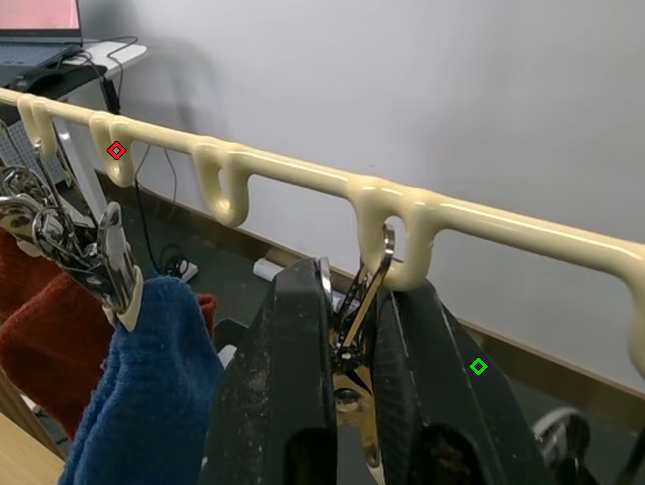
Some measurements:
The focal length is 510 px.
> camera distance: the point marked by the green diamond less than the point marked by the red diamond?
Yes
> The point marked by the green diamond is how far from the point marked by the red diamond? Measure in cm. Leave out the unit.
9.8
